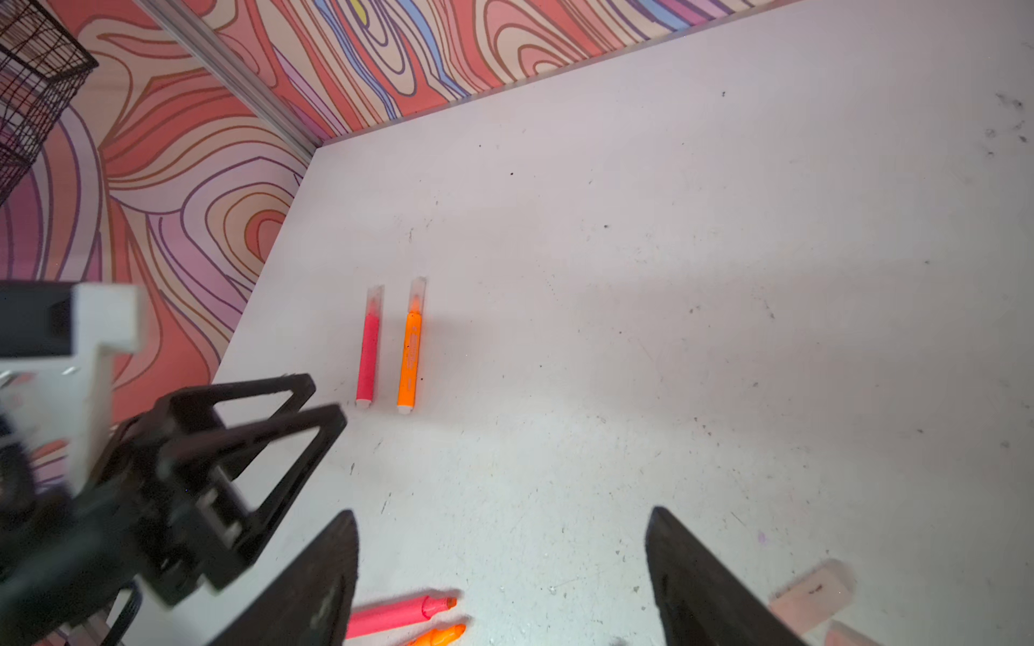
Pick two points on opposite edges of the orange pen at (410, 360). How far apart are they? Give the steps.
True span ≈ 14.8 cm
Endpoints: (405, 414), (418, 278)
Apparent span = √((418 - 405)² + (414 - 278)²) = 137 px
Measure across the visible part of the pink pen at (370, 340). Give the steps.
True span ≈ 13.9 cm
Endpoints: (363, 407), (377, 286)
Apparent span = √((377 - 363)² + (407 - 286)²) = 122 px
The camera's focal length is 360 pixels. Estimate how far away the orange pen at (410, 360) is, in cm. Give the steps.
Depth = focal length · true span / apparent span = 360 · 14.8 / 137 = 38.9 cm
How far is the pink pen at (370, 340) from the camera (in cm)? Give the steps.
Depth = focal length · true span / apparent span = 360 · 13.9 / 122 = 41.0 cm
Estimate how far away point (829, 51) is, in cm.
30.7
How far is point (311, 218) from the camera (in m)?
0.589
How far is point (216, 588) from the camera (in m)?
0.162
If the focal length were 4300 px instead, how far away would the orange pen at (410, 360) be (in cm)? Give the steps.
Depth = focal length · true span / apparent span = 4300 · 14.8 / 137 = 464.5 cm
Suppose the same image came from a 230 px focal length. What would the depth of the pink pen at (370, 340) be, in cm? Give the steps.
Depth = focal length · true span / apparent span = 230 · 13.9 / 122 = 26.2 cm
